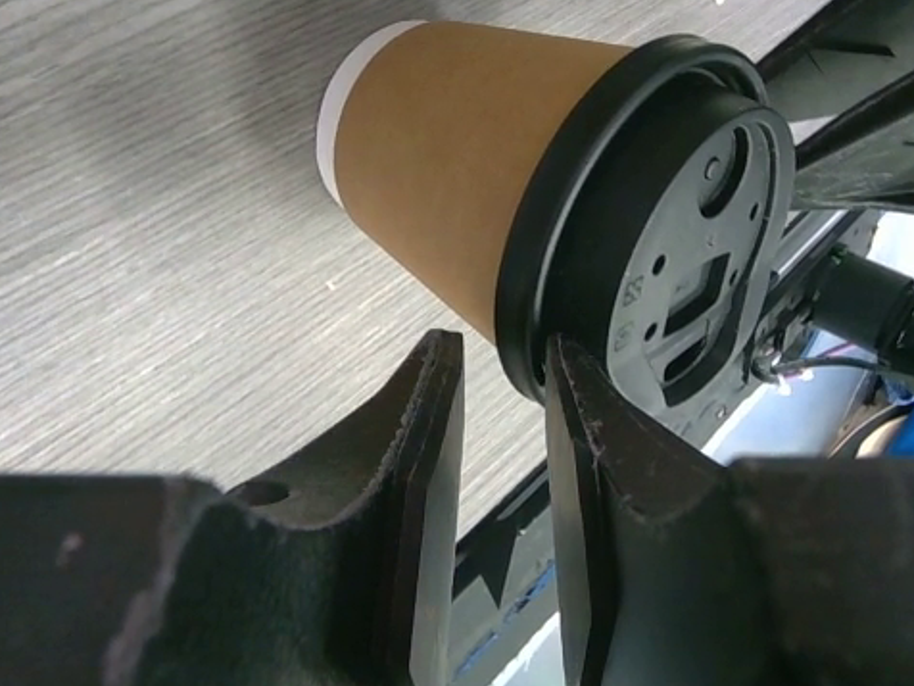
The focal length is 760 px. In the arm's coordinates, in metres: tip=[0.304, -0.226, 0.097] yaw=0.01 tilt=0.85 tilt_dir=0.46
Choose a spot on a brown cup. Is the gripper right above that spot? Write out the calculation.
Brown cup: at (442, 112)
Spot straight below the gripper: (501, 348)
Error right in the picture ≈ 0.018 m (as if seen from straight overhead; perspective puts the point's pixel left of the landing spot)
Error up in the picture ≈ 0.035 m
Picture right, in the arm's axes = (cos(yaw), sin(yaw)) = (cos(0.01), sin(0.01)) = (1.000, 0.010)
Picture up, in the arm's axes = (-sin(yaw), cos(yaw)) = (-0.010, 1.000)
Move = error right × picture right + error up × picture up = 0.018 × (1.000, 0.010) + 0.035 × (-0.010, 1.000) = (0.018, 0.035) m
Goal = tip + move = (0.304, -0.226) + (0.018, 0.035) = (0.322, -0.191) m
Distance to move = √(0.018² + 0.035²) = 0.039 m
Lined up (within 0.02 m)? 0.039 ≥ 0.02, so no
